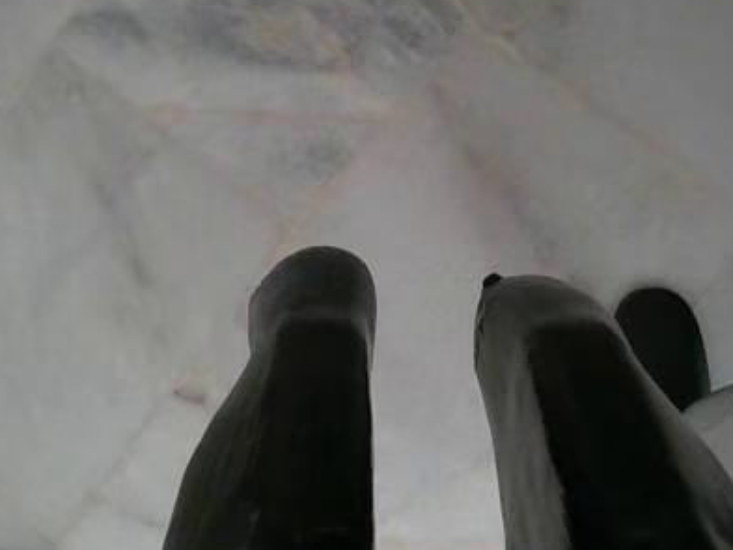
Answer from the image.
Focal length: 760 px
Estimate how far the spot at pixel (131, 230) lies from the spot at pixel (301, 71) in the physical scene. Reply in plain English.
229 mm or so.

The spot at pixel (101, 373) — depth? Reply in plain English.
The spot at pixel (101, 373) sits about 752 mm away.

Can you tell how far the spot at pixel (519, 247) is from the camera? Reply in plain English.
669 mm from the camera.

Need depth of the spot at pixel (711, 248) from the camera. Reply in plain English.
Roughly 641 mm.

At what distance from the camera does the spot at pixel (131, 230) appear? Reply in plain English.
Roughly 743 mm.

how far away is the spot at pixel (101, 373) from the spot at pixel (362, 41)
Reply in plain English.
Somewhere around 411 mm.

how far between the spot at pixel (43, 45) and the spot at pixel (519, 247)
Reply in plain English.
~528 mm

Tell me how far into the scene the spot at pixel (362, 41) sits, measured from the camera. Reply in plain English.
Close to 690 mm.

